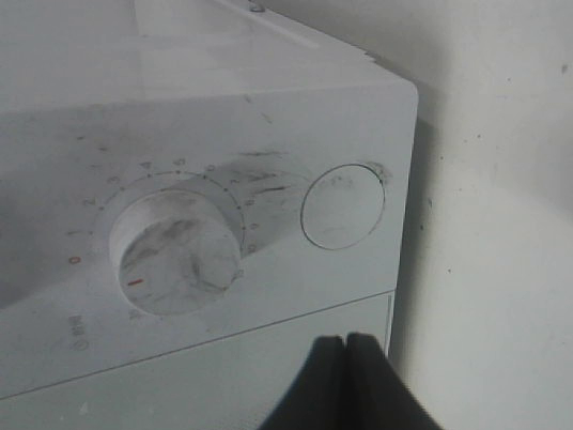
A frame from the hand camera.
depth to the round button seen at x=342, y=206:
7.9 inches
width of the round button seen at x=342, y=206 in scene:
1.4 inches
